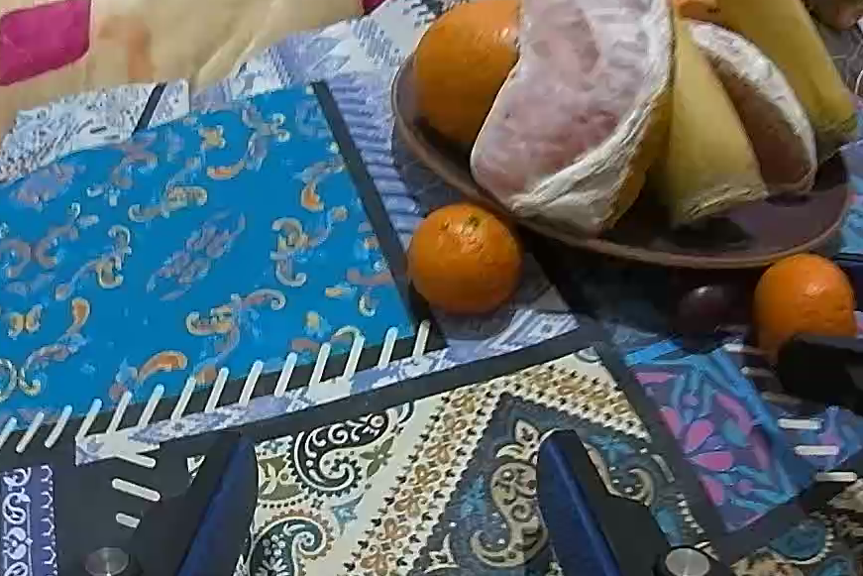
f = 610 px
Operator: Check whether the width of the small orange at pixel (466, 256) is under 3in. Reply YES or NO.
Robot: YES.
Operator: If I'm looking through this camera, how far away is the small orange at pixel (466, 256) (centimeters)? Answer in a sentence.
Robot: Seen from the camera, the small orange at pixel (466, 256) lies at a depth of 16.7cm.
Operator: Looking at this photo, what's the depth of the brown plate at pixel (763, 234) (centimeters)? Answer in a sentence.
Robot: The distance between the lens and the brown plate at pixel (763, 234) is 18.5cm.
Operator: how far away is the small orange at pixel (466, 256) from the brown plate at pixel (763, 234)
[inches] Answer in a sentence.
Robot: Going straight from the brown plate at pixel (763, 234) to the small orange at pixel (466, 256) covers 4.3in.
